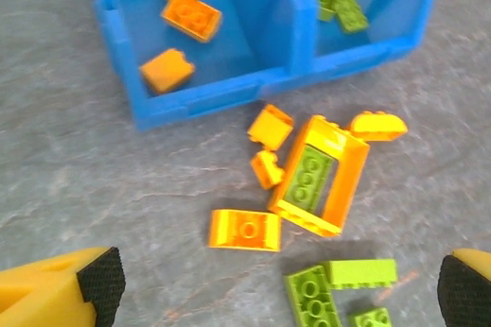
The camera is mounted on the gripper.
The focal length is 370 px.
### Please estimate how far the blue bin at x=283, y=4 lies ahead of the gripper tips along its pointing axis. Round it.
10 in

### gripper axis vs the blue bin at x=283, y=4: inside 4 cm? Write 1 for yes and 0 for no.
1

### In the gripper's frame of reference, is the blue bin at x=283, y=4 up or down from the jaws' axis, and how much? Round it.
up by 1 in

